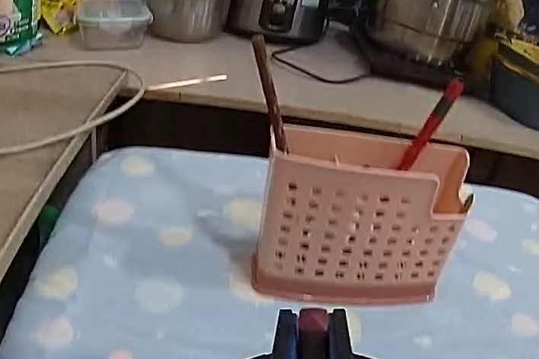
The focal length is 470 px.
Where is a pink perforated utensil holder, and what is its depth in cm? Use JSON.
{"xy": [350, 230], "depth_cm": 39.9}
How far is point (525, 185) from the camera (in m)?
1.01
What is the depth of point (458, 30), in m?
0.89
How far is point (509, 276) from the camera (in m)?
0.52
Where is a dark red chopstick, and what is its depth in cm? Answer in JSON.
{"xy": [453, 92], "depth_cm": 41.1}
